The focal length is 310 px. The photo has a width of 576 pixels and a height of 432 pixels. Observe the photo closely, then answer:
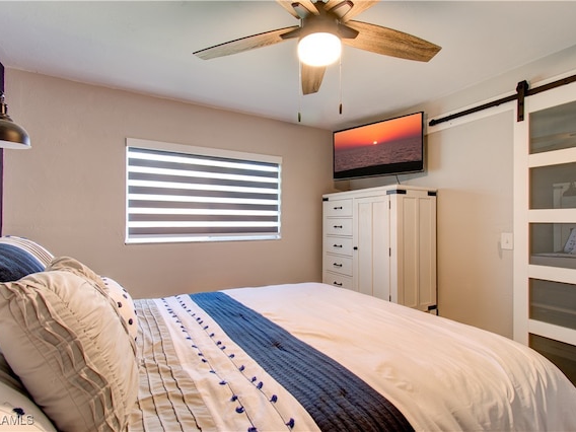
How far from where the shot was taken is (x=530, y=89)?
227 cm

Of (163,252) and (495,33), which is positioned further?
(163,252)

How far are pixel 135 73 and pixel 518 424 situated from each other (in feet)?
9.97

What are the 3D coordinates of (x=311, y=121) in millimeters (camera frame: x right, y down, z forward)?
(278, -1106, 3560)

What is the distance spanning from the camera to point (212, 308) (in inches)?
70.0

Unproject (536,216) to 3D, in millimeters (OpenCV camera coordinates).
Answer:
(1813, 4, 2222)

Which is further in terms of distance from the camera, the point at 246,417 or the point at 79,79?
the point at 79,79

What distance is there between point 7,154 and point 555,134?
4053mm

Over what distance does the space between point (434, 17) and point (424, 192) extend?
1.53 meters

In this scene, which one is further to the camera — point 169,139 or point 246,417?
point 169,139

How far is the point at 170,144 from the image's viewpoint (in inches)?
115

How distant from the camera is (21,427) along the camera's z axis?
56cm

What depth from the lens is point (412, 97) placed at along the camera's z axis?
2955 millimetres

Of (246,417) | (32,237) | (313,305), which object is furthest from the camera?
(32,237)

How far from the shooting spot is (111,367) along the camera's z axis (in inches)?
29.7

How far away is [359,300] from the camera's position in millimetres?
1920

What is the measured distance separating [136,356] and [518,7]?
253 centimetres

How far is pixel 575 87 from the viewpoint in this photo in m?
2.05

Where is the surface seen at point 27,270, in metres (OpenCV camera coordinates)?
(-1.00, 0.21, 1.17)

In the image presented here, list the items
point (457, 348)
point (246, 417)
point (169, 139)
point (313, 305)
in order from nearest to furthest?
point (246, 417) → point (457, 348) → point (313, 305) → point (169, 139)

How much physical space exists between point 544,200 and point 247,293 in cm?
223

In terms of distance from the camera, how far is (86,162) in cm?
261

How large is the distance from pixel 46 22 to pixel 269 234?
8.22 feet
